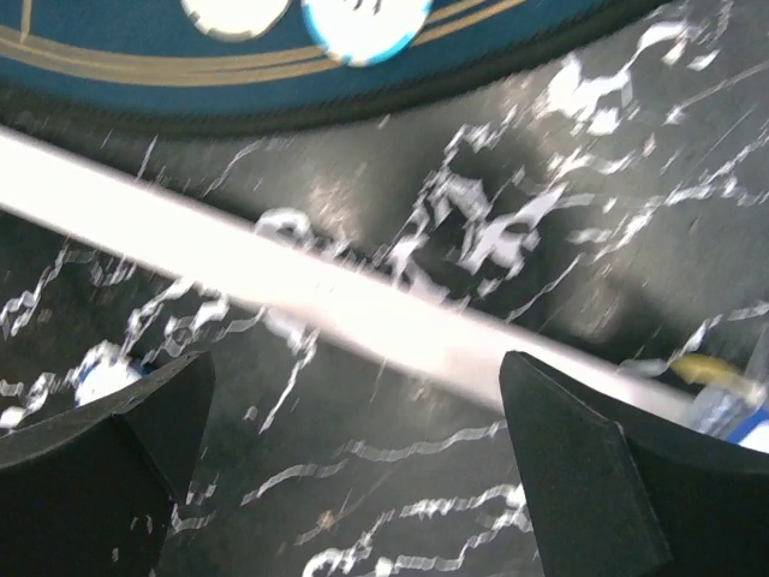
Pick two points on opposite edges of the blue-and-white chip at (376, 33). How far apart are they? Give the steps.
Actual size: about 3.5 cm
Edge pixels: (310, 33), (417, 33)
Size in pixels = 417 - 310 = 107 px
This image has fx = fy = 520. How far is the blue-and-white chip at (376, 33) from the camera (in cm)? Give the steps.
Depth = focal length * actual size / size in pixels = 520 * 3.5 / 107 = 17.0 cm
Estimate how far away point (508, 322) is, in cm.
18.4
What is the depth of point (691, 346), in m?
0.173
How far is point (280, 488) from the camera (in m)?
0.225
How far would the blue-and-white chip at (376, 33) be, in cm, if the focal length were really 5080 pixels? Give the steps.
Depth = focal length * actual size / size in pixels = 5080 * 3.5 / 107 = 166.2 cm
